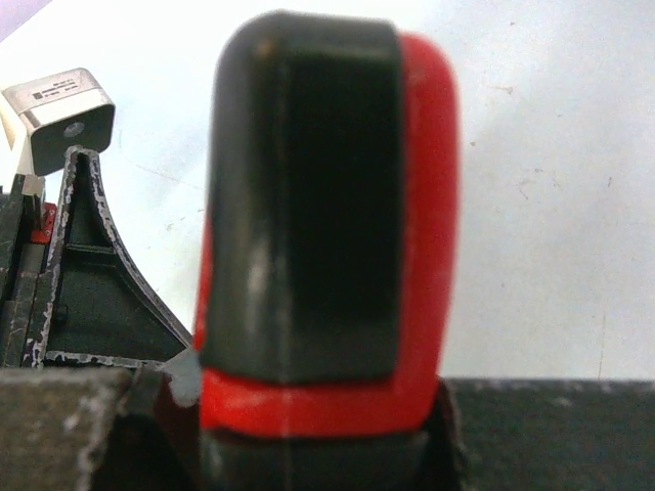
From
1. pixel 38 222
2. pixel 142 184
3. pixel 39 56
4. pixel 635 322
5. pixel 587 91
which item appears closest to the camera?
pixel 38 222

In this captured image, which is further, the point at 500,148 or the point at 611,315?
the point at 500,148

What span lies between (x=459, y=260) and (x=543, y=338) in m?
0.07

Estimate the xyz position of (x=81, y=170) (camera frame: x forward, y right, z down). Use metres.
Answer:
(0.152, -0.089, -0.027)

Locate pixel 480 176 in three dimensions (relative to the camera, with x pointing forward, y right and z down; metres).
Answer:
(0.363, 0.122, -0.056)

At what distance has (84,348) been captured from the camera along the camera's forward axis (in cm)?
14.1

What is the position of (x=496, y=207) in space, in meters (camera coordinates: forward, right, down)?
(0.348, 0.129, -0.030)

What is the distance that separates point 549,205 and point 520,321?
0.10 meters

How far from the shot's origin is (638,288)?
1.029 feet

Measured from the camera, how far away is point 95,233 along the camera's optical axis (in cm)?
15.1

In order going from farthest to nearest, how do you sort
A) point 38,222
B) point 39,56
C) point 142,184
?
point 39,56, point 142,184, point 38,222

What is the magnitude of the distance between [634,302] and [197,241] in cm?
31.4

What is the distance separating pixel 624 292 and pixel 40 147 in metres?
0.36

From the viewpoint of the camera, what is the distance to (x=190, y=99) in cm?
42.0

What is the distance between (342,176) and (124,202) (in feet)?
1.21

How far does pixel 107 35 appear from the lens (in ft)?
1.55

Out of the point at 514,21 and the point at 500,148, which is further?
the point at 514,21

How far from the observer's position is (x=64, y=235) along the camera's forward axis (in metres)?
0.14

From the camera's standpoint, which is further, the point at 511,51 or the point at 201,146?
the point at 511,51

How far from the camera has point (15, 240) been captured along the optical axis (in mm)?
144

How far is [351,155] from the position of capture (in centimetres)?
4.3

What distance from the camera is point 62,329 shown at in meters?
0.14

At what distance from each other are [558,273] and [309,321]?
322 millimetres
